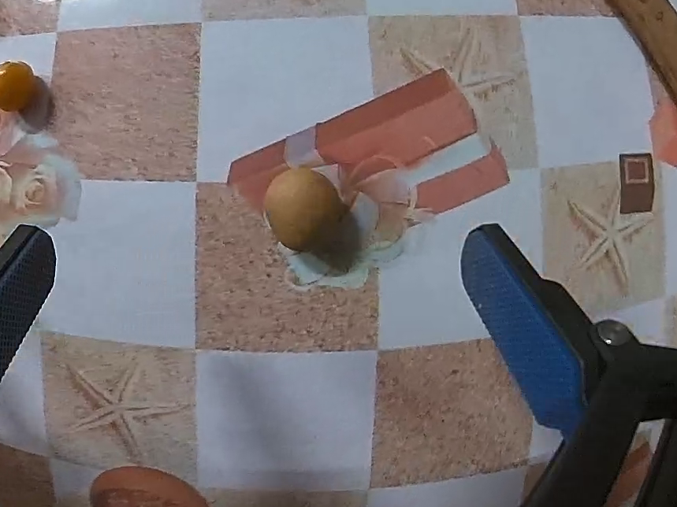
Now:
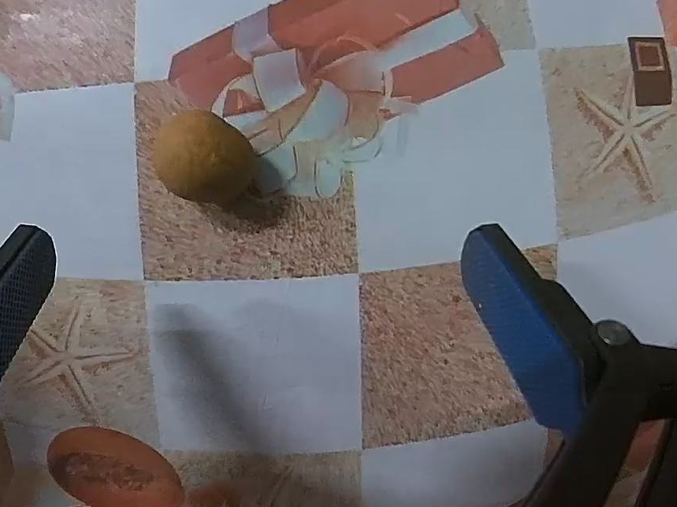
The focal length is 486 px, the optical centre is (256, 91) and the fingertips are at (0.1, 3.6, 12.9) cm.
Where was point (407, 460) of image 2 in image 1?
[406, 498]
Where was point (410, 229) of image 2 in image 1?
[421, 316]
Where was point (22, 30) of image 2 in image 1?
[88, 120]
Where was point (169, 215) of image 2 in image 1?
[221, 297]
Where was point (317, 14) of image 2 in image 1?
[357, 134]
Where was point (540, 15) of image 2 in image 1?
[545, 138]
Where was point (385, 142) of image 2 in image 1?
[407, 244]
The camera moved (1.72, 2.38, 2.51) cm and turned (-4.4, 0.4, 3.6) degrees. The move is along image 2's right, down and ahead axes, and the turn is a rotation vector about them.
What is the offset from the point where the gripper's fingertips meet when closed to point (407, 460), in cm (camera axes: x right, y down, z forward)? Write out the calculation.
Match in image 1: (406, 498)
Lens distortion: too large to triangulate
Depth ≈ 11.9 cm
Right of the camera ≈ 4.9 cm
Down from the camera ≈ 12.0 cm
Offset = (right, down, depth) - fingertips = (4.9, 12.0, 11.9) - (0.1, 3.6, 12.9) = (4.8, 8.4, -1.0) cm
Between the fingers? no
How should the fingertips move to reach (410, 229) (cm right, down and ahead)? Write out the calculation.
Match in image 1: (421, 316)
Lens distortion: too large to triangulate
Depth ≈ 13.5 cm
Right of the camera ≈ 4.6 cm
Down from the camera ≈ 4.1 cm
Offset = (right, down, depth) - fingertips = (4.6, 4.1, 13.5) - (0.1, 3.6, 12.9) = (4.5, 0.5, 0.6) cm
Between the fingers? maybe
